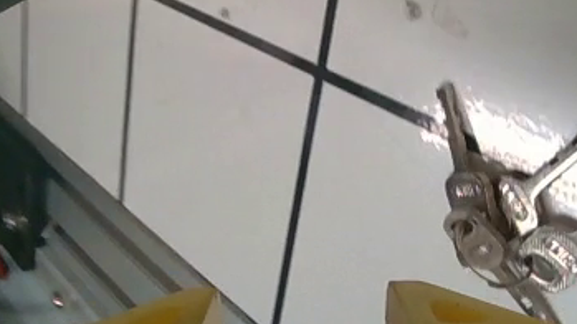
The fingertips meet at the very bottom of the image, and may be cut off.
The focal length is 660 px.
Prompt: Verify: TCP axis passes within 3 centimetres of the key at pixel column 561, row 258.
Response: no

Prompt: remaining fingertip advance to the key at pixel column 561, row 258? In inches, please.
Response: 1.8 inches

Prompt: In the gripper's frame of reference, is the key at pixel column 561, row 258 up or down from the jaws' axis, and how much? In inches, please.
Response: down: 1.2 inches

